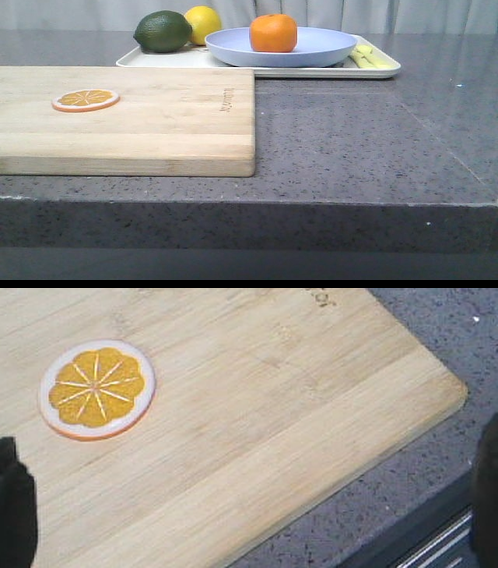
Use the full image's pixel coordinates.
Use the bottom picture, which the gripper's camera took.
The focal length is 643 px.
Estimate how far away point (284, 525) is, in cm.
30.0
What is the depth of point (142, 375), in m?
0.331
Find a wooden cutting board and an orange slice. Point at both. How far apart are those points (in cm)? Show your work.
Wooden cutting board: at (165, 392), depth ≈ 32.9 cm
Orange slice: at (98, 391), depth ≈ 32.5 cm
Offset in the image plane ≈ 3.3 cm
Depth offset = 32.9 - 32.5 = 0.4 cm
Total distance = sqrt(offset in the image plane^2 + depth offset^2) = sqrt(3.3^2 + 0.4^2) = 3.3 cm
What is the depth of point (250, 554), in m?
0.297
